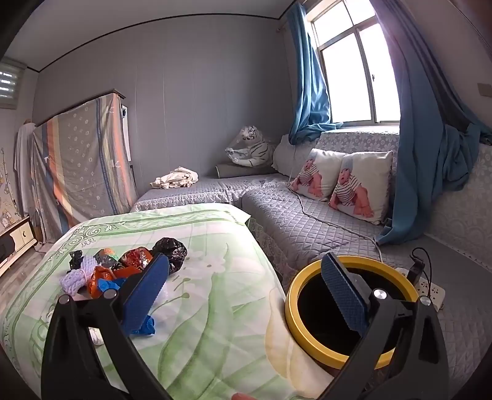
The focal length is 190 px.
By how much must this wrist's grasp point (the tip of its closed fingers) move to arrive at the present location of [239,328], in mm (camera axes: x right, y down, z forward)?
(-9, 139, 86)

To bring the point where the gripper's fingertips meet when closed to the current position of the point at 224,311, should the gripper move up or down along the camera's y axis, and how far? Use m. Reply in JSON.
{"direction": "down", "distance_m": 0.130}

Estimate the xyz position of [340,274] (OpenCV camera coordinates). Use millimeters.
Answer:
(49, 39, 85)

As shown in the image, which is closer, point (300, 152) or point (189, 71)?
point (300, 152)

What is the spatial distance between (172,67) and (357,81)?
2.262m

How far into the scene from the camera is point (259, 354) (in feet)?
0.573

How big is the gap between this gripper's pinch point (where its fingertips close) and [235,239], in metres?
0.366

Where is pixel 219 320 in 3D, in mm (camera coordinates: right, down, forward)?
(-38, 173, 228)

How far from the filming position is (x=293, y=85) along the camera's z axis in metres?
2.312

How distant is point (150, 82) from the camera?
6.263 feet

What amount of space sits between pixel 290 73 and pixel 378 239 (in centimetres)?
266.7

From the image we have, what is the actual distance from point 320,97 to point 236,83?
114.0 cm

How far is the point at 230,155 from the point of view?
2200mm

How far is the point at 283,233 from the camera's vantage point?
0.799 meters

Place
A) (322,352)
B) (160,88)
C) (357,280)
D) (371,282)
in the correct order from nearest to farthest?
(357,280) < (322,352) < (371,282) < (160,88)

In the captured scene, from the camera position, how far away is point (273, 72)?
2274 mm

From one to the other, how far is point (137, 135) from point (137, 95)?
566 millimetres

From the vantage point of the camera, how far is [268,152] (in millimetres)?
2314

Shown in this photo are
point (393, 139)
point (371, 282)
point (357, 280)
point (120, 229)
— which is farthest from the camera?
point (393, 139)

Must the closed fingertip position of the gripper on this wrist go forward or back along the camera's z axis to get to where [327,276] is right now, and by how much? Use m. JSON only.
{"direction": "back", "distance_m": 0.030}

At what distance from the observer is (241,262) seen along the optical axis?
14.93 inches

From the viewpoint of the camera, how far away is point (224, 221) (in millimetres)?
589

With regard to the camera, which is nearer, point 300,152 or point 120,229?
point 120,229

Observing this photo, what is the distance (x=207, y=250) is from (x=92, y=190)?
2030 mm

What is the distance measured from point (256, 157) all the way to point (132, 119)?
170.4 cm

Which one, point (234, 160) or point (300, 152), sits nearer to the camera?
point (300, 152)

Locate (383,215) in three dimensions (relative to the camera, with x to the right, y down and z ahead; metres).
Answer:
(0.682, 0.075, 0.754)
